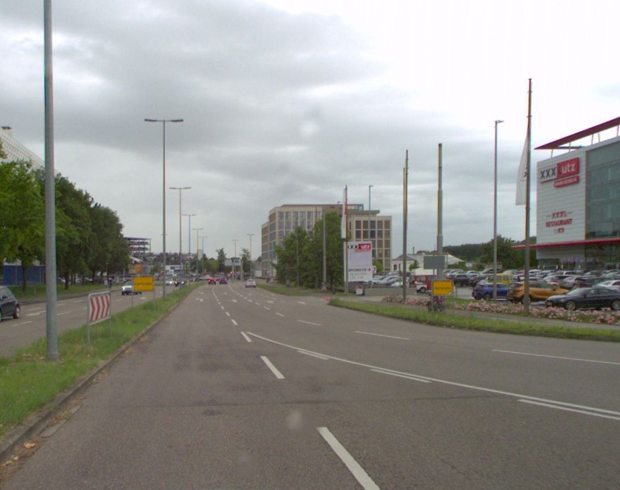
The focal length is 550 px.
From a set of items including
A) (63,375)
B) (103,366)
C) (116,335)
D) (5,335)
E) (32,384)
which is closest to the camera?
(32,384)

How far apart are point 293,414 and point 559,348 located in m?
10.4

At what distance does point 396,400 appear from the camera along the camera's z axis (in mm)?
7572

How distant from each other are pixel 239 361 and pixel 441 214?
26.5 meters

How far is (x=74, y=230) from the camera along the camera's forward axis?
5743 centimetres

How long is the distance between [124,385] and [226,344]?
6.06 m

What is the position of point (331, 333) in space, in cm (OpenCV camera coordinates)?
(53, 290, 1832)

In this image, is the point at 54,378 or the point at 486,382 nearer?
the point at 54,378

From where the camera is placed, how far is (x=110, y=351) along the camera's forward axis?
1026 cm

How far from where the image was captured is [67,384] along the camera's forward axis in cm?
689

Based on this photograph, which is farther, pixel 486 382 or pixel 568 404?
pixel 486 382

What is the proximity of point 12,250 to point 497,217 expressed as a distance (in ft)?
146

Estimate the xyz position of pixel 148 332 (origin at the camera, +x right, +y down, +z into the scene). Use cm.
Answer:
(-507, 270, 1624)

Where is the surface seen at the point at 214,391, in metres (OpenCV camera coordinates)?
(-1.43, 2.10, 7.73)

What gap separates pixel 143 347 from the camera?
12.7 metres

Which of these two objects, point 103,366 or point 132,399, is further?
point 103,366

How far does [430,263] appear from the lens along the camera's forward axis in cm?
2664

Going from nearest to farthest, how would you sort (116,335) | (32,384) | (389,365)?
1. (32,384)
2. (389,365)
3. (116,335)

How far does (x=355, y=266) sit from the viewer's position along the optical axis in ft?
199

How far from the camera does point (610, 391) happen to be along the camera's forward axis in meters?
8.70

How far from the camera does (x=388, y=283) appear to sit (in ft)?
235

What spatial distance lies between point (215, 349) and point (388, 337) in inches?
248

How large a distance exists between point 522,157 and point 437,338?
14.6 meters
